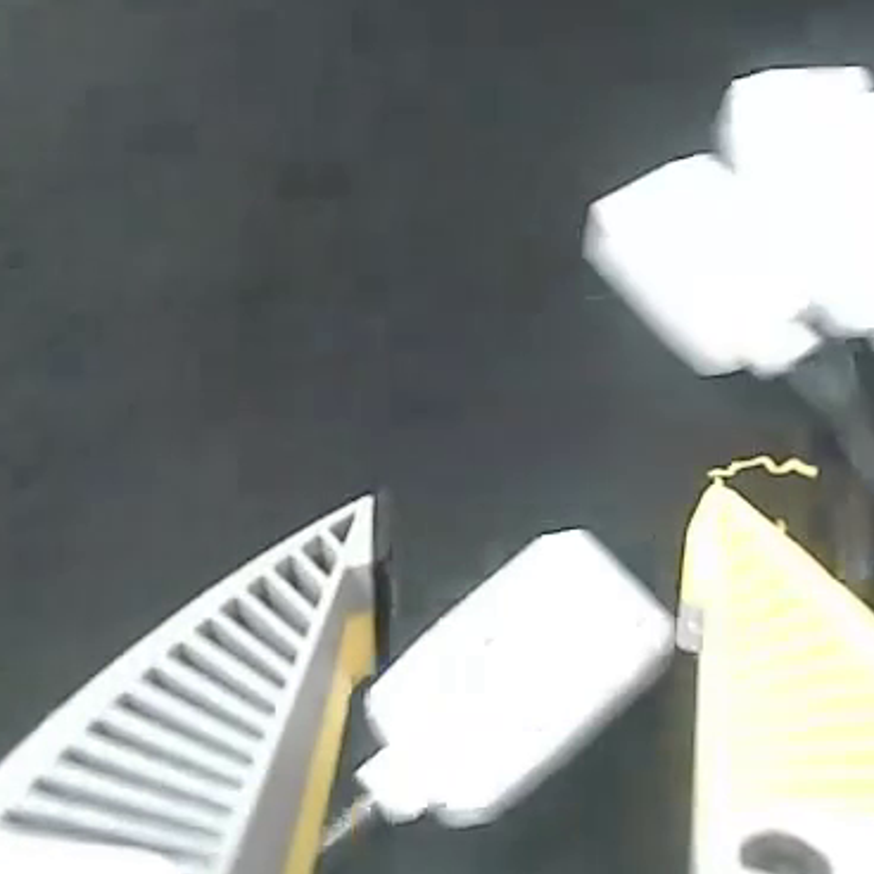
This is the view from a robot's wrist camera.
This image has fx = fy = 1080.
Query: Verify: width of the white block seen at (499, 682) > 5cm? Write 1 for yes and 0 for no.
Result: 0
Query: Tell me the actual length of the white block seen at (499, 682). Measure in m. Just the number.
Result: 0.061
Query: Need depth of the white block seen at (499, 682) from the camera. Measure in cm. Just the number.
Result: 19.3
